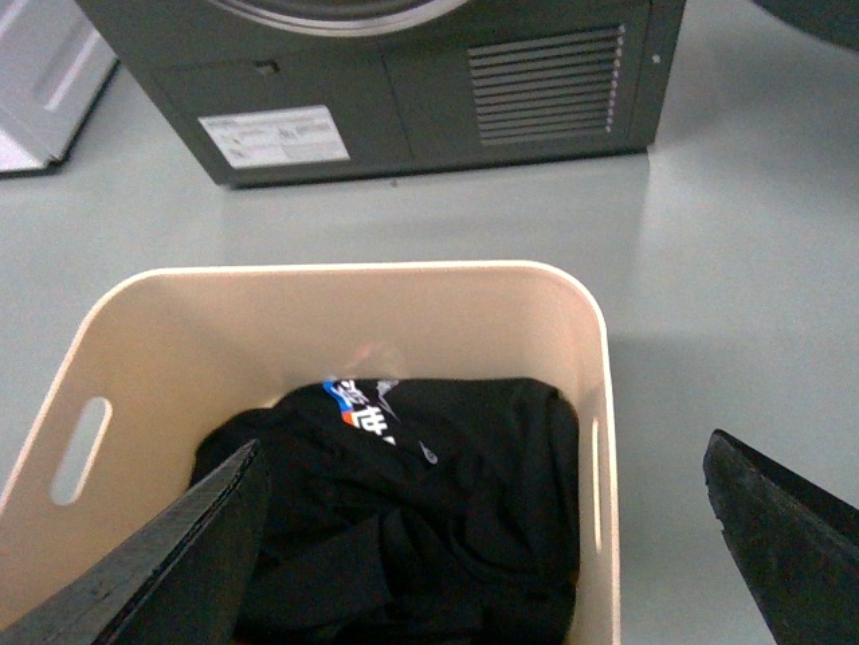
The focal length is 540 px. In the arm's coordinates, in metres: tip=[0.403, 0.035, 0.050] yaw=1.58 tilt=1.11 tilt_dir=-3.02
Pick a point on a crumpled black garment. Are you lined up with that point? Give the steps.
Crumpled black garment: at (404, 526)
Going straight down, the gripper lands at: (539, 614)
Gap right in the image ≈ -0.096 m
Gap up in the image ≈ 0.060 m
Image right, in the arm's axes = (cos(yaw), sin(yaw)) = (cos(1.58), sin(1.58)) = (-0.009, 1.000)
Image up, in the arm's axes = (-sin(yaw), cos(yaw)) = (-1.000, -0.009)
Move = gap right × image right + gap up × image up = -0.096 × (-0.009, 1.000) + 0.060 × (-1.000, -0.009) = (-0.059, -0.097) m
Target = tip + move = (0.403, 0.035) + (-0.059, -0.097) = (0.344, -0.062) m
Length of the move = √((-0.059)² + (-0.097)²) = 0.114 m
Lined up (within 0.02 m)? 0.114 ≥ 0.02, so no
